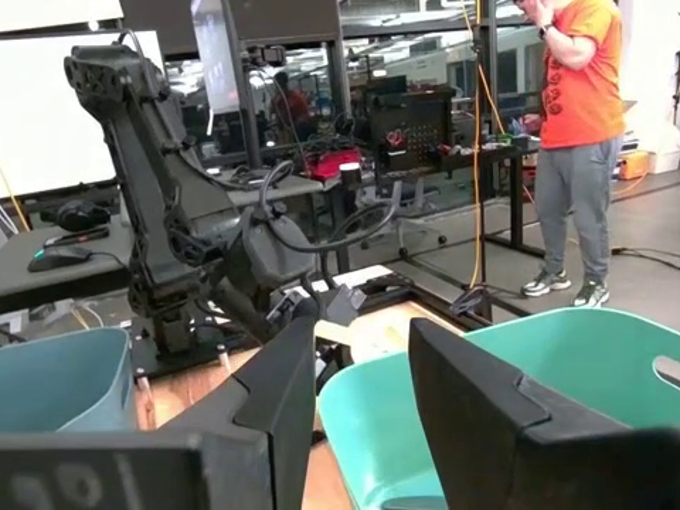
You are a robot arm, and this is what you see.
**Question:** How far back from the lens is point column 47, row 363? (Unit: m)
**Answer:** Roughly 0.49 m

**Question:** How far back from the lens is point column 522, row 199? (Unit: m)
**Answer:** Roughly 3.33 m

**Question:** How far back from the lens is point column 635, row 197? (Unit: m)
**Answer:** Roughly 4.27 m

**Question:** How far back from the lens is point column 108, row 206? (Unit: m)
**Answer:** Roughly 1.34 m

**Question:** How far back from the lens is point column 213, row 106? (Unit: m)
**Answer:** Roughly 1.21 m

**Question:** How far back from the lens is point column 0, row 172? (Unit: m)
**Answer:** Roughly 2.60 m

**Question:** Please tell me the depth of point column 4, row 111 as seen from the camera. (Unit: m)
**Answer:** Roughly 2.54 m

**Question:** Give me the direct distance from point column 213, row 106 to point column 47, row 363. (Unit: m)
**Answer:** Roughly 0.88 m

